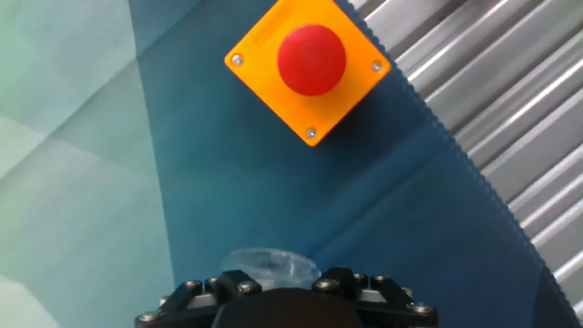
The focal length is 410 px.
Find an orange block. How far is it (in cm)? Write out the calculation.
Pixel: (312, 95)
Endpoints: (263, 17), (355, 106)
Size in pixels = sqrt((355 - 263)**2 + (106 - 17)**2) = 128 px
True size ~ 7.8 cm
Depth = focal length * true size / size in pixels = 410 * 7.8 / 128 = 25.0 cm
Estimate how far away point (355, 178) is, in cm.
33.1
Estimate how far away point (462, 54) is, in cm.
32.3
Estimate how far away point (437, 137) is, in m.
0.330
